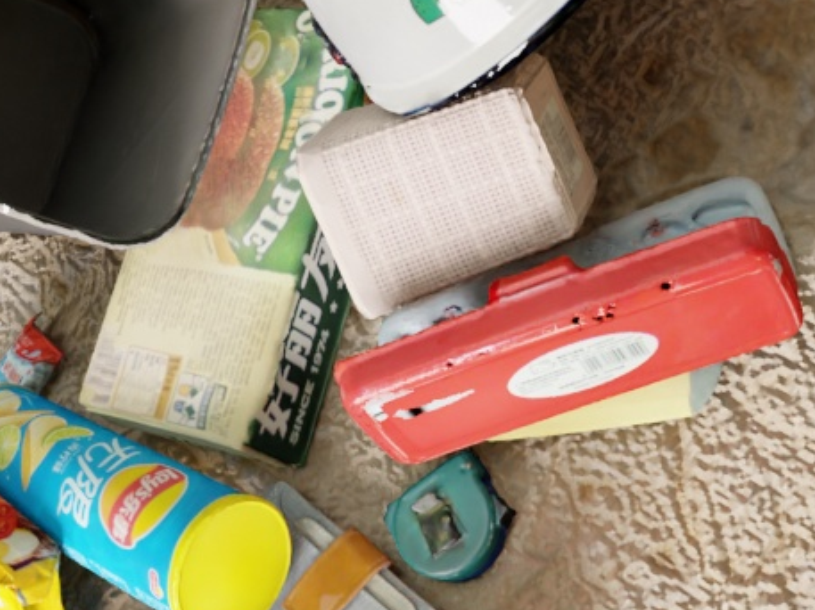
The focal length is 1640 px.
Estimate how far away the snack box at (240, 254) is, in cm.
87.5
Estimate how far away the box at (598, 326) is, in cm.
74.2
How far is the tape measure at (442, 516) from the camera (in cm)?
77.7
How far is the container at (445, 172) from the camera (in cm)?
77.5
